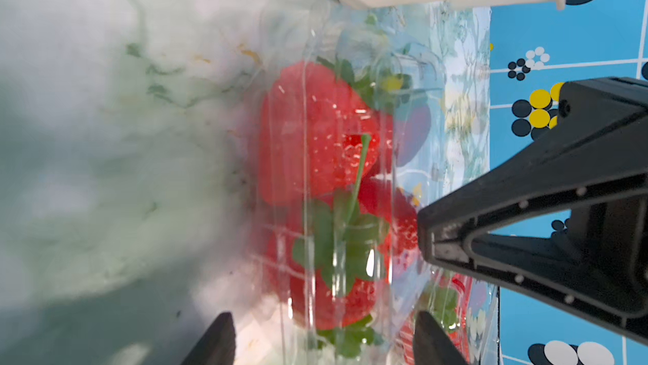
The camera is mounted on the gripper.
Question: Before I do anything, I need to know how wide the strawberry @ <317, 118> is. I need it in centimeters. A rough figure will do.
Answer: 4 cm.

